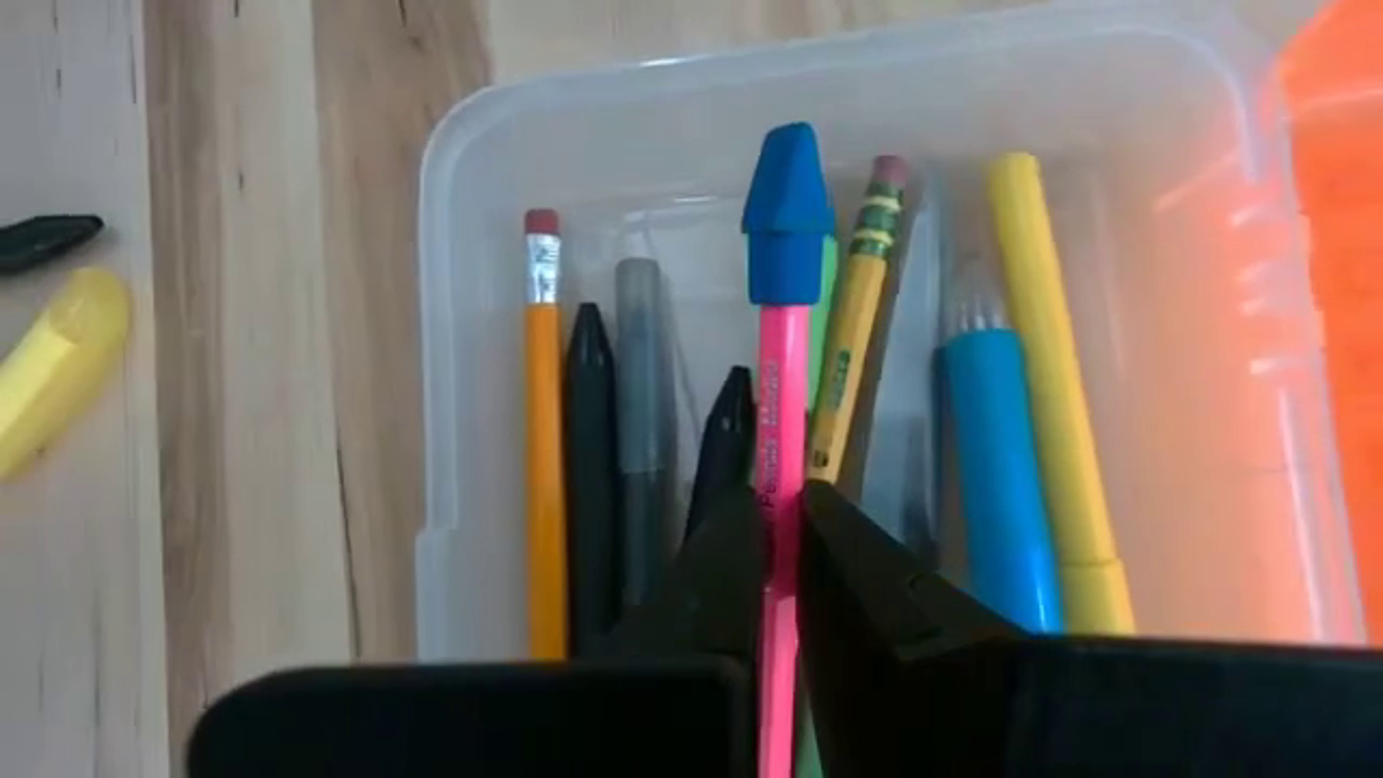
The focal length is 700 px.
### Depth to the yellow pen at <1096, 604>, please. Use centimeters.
The yellow pen at <1096, 604> sits about 11.6 centimeters away.

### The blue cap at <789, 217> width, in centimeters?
About 1.1 centimeters across.

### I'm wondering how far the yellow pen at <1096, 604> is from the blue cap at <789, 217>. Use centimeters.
About 8.4 centimeters.

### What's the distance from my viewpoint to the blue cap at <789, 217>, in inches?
Close to 3.4 inches.

